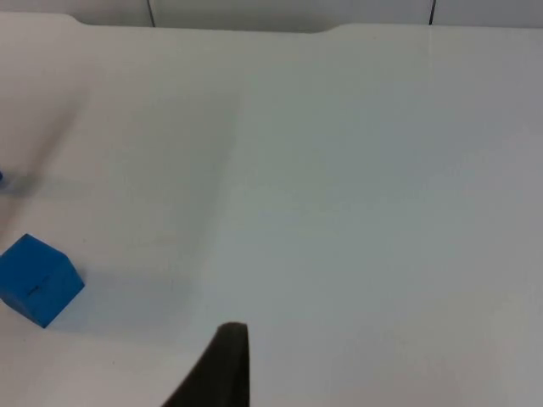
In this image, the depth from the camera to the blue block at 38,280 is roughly 0.419 meters.
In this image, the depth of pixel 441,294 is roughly 0.445 meters.
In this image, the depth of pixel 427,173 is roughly 0.539 meters.
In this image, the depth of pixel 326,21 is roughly 0.747 meters.
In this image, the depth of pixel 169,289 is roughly 0.463 meters.
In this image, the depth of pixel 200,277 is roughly 0.470 meters.
